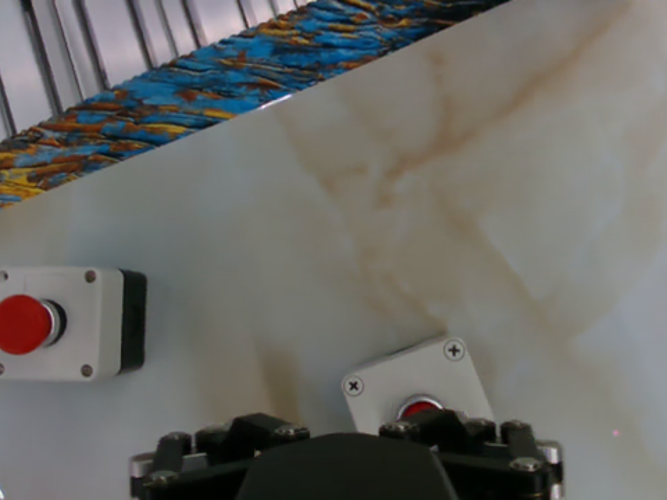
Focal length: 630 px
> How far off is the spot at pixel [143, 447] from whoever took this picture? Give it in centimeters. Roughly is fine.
45
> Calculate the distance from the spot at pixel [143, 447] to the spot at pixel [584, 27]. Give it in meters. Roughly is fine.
0.43
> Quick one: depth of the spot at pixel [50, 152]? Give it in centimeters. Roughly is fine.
48
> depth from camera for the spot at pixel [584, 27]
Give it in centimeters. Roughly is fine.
44
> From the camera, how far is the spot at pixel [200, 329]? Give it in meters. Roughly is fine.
0.46
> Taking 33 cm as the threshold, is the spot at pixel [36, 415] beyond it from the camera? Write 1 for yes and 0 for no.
1
